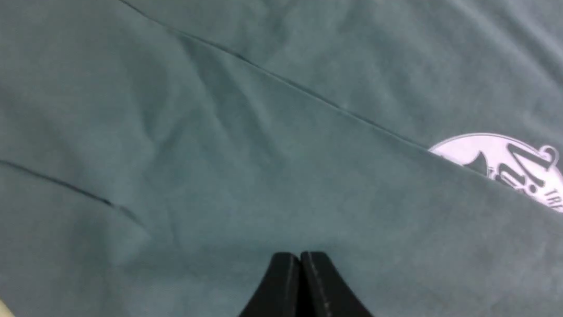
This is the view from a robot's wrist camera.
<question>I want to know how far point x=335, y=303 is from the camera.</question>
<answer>Estimated at 0.088 m.</answer>
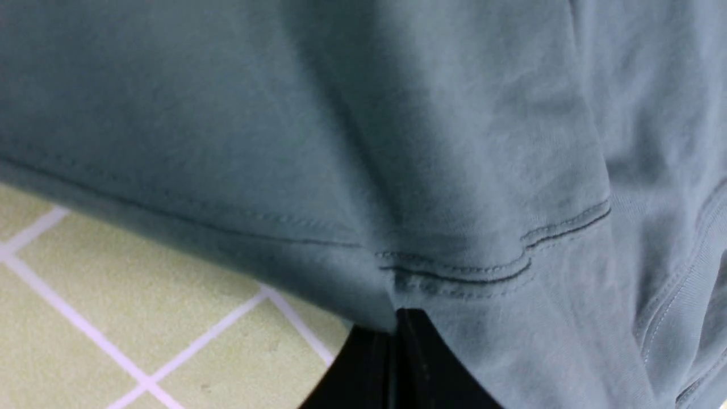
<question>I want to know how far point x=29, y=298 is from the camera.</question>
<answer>Estimated at 0.127 m.</answer>
